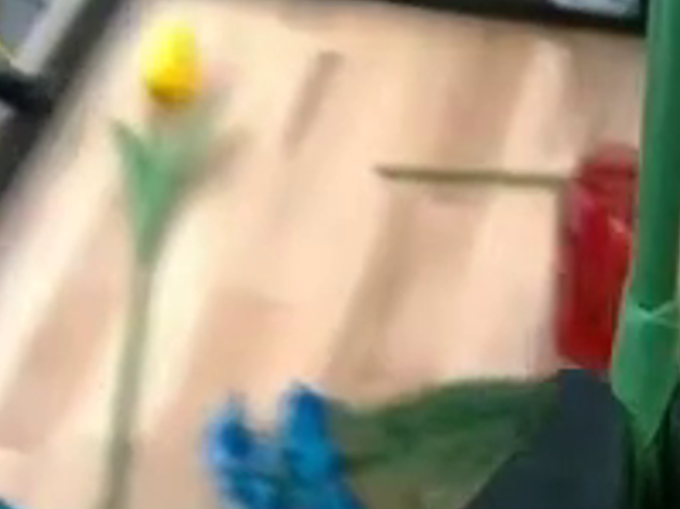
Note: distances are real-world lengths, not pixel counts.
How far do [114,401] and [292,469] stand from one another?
11.4cm

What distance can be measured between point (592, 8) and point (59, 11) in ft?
1.102

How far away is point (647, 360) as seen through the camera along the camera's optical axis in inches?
3.88

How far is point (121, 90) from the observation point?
27.87 inches

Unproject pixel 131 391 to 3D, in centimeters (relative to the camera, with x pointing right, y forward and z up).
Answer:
(-10.2, 59.0, -6.9)

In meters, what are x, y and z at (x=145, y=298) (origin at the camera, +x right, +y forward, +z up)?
(-0.100, 0.621, -0.023)

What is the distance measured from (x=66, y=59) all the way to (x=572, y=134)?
314mm

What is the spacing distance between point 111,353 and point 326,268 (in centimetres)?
11.9

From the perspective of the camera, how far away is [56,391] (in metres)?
0.595

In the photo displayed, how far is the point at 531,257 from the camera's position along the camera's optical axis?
23.60 inches

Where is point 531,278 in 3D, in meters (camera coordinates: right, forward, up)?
(0.105, 0.592, -0.013)

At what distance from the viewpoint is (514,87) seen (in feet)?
2.199

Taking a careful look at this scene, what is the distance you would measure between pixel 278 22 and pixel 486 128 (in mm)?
163

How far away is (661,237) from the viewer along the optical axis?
10.0 centimetres

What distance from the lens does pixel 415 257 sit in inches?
24.03

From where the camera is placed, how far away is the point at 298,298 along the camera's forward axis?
0.607m

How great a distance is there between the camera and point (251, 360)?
0.589 metres
